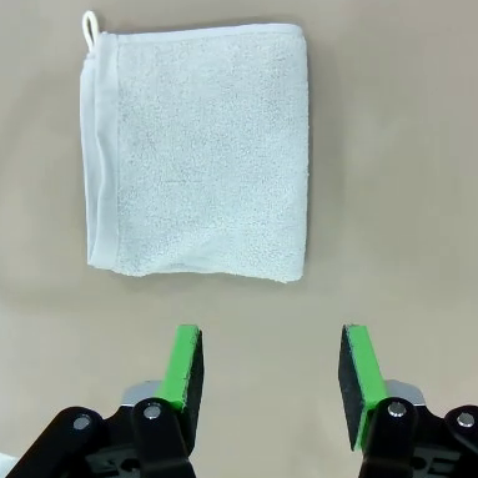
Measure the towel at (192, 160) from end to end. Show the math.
Actual size ≈ 19.0 cm
Edges: (188, 272), (198, 29)
Size in the image = √((198 - 188)² + (272 - 29)²) = 243 px
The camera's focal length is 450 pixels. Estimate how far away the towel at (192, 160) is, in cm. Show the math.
Depth = focal length · actual size / size in the image = 450 · 19.0 / 243 = 35.2 cm
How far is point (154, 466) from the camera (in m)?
0.083
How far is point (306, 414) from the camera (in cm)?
37.8
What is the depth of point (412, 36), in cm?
30.1
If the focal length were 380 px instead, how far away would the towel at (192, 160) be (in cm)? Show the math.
Depth = focal length · actual size / size in the image = 380 · 19.0 / 243 = 29.7 cm
